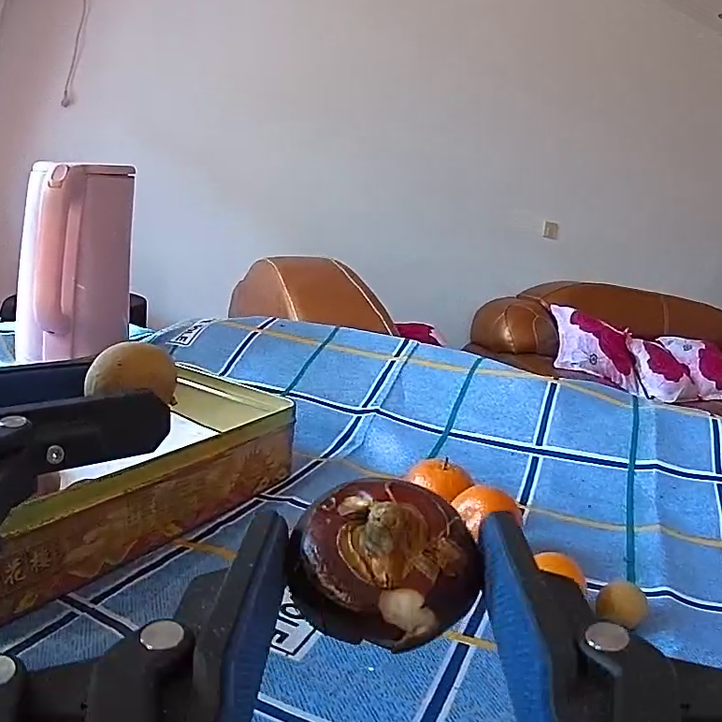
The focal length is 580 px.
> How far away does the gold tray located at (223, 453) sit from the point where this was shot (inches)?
Approximately 12.7 in.
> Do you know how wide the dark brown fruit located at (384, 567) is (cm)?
Approximately 3.7 cm.
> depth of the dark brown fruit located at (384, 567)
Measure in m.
Approximately 0.105 m.
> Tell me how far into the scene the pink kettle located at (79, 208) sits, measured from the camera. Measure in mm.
Approximately 489 mm.
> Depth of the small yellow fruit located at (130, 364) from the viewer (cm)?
Approximately 15.7 cm.
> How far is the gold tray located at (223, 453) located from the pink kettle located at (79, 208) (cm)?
Approximately 33.5 cm.
